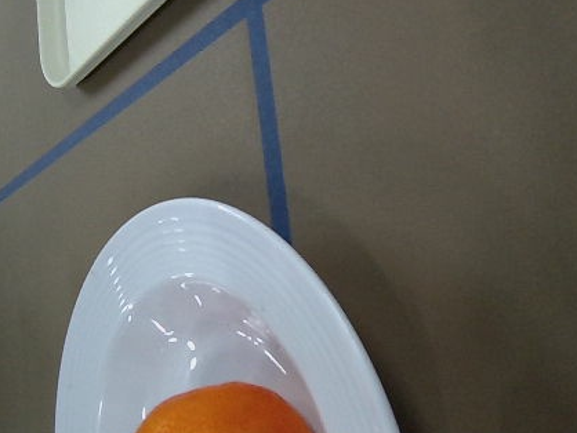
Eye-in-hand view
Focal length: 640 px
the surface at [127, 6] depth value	13.6 inches.
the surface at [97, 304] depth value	11.5 inches.
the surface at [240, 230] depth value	8.4 inches.
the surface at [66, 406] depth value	12.2 inches.
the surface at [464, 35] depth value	7.7 inches.
